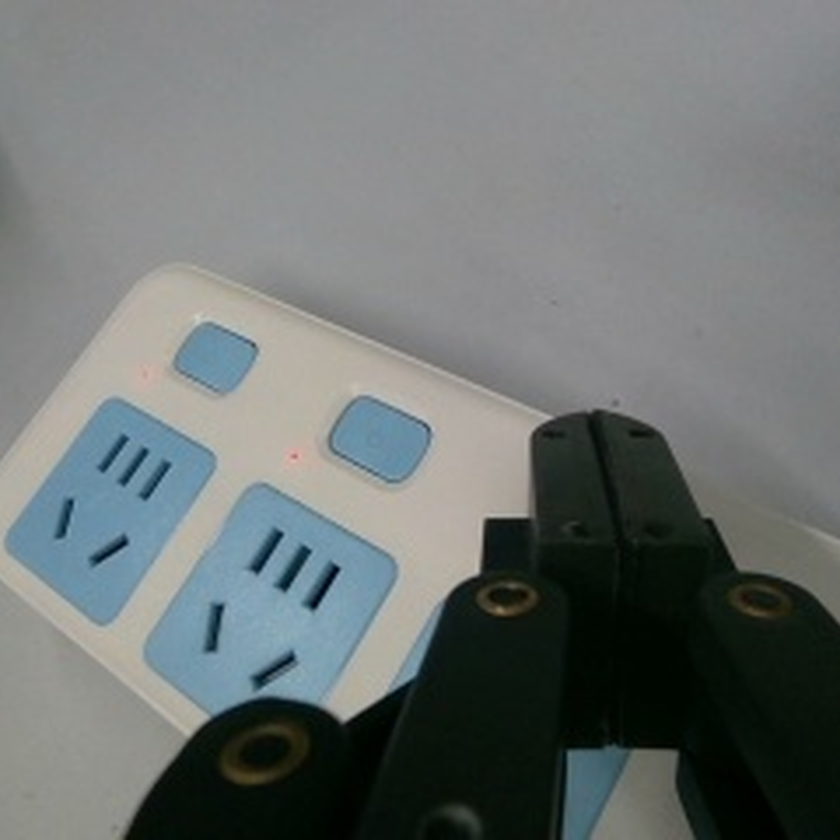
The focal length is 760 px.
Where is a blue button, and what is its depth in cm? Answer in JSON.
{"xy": [376, 439], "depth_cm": 12.9}
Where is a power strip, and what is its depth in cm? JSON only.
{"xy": [253, 477], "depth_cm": 13.2}
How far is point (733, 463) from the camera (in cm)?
14.0
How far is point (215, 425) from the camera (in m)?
0.139
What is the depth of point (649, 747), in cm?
7.8
